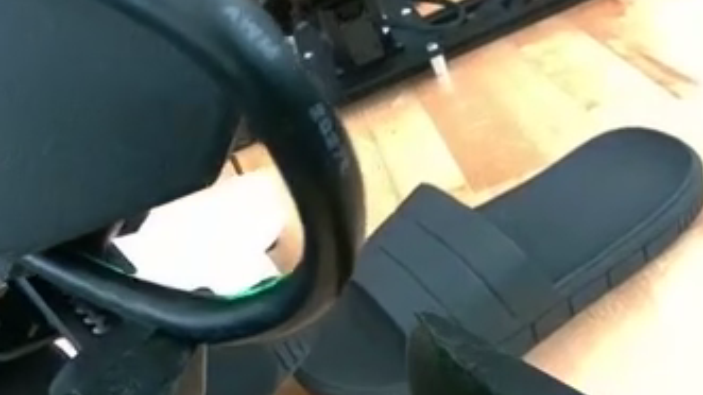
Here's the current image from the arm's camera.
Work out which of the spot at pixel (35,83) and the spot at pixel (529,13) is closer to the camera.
spot at pixel (35,83)
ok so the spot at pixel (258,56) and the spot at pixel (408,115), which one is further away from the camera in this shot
spot at pixel (408,115)
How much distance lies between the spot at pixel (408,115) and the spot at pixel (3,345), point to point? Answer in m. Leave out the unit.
0.439
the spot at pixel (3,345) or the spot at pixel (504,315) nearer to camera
spot at pixel (3,345)
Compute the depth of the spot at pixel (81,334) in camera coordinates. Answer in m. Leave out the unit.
0.186
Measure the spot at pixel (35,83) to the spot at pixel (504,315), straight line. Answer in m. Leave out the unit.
0.279
